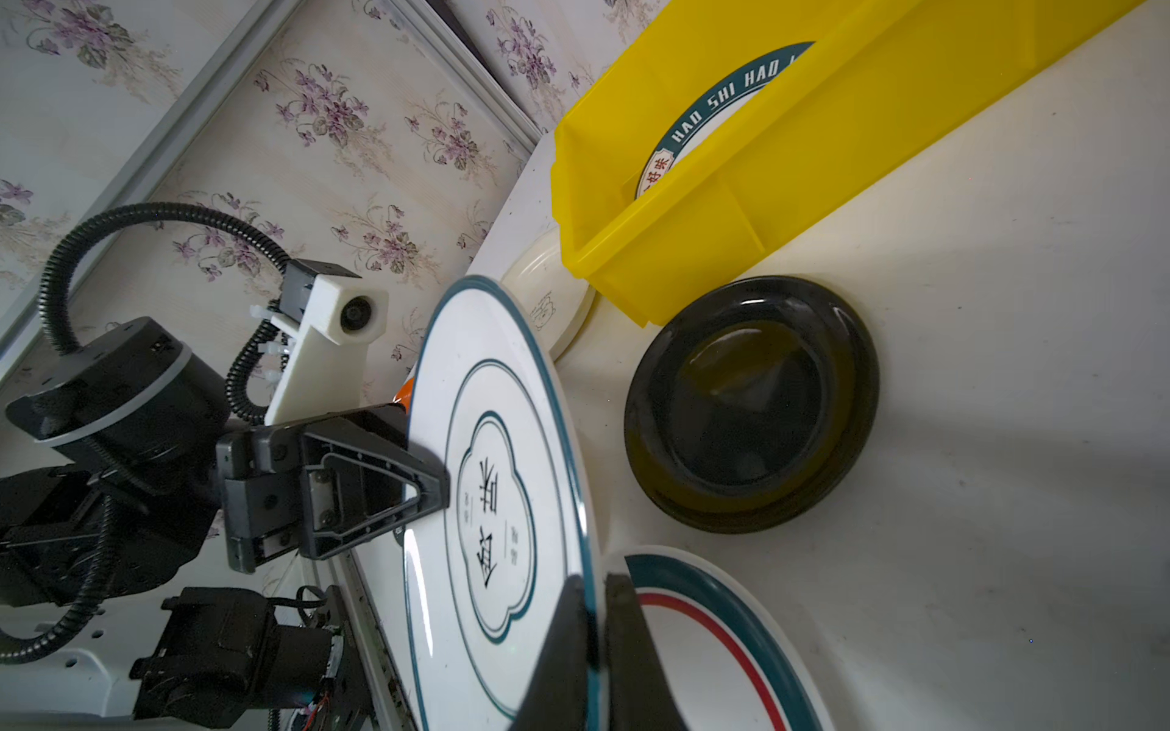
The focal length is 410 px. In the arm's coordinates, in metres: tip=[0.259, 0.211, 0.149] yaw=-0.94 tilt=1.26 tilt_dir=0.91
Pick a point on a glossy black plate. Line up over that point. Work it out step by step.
Glossy black plate: at (753, 406)
Where the gripper would land: (788, 648)
Gap right in the picture ≈ 0.010 m, after correcting for the viewing angle (in raw pixels, the point is left of the landing spot)
Gap up in the picture ≈ 0.112 m
Picture right, in the arm's axes = (cos(yaw), sin(yaw)) = (cos(-0.94), sin(-0.94)) = (0.590, -0.808)
Picture up, in the arm's axes = (-sin(yaw), cos(yaw)) = (0.808, 0.590)
Move = gap right * picture right + gap up * picture up = 0.010 * (0.590, -0.808) + 0.112 * (0.808, 0.590) = (0.096, 0.058) m
Target = tip + move = (0.259, 0.211) + (0.096, 0.058) = (0.355, 0.269) m
Distance to move = sqrt(0.096^2 + 0.058^2) = 0.112 m
Lined up already (within 0.02 m)? 0.112 >= 0.02, so no
